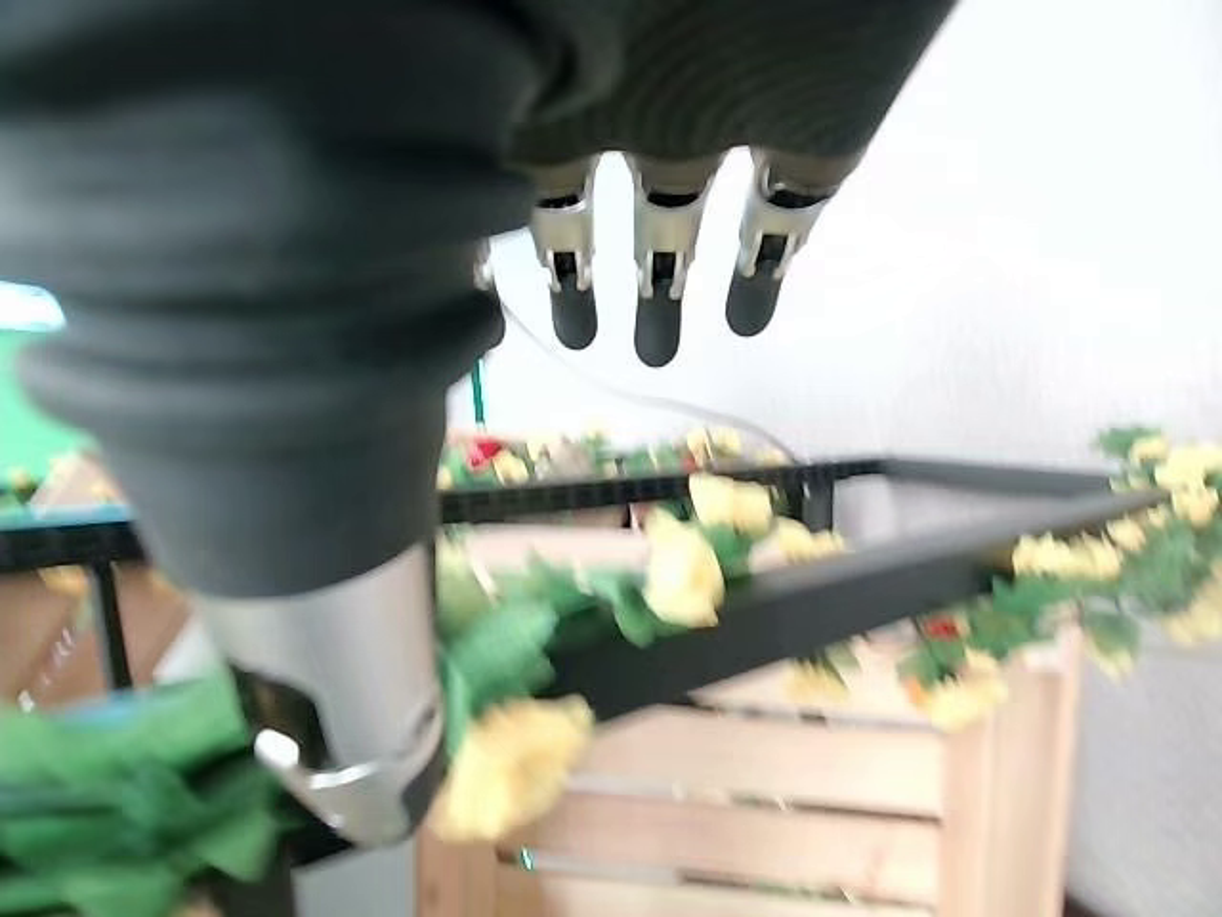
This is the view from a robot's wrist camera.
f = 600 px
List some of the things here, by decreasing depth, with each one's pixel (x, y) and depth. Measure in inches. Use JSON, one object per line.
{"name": "yellow artificial flower", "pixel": [1129, 533], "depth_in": 15.6}
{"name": "yellow artificial flower", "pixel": [1087, 558], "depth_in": 14.0}
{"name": "yellow artificial flower", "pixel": [1114, 663], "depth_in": 13.8}
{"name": "yellow artificial flower", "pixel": [959, 702], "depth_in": 12.7}
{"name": "black metal frame", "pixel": [789, 612], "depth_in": 9.4}
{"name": "yellow artificial flower", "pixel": [684, 577], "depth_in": 7.8}
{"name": "yellow artificial flower", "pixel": [518, 757], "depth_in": 5.9}

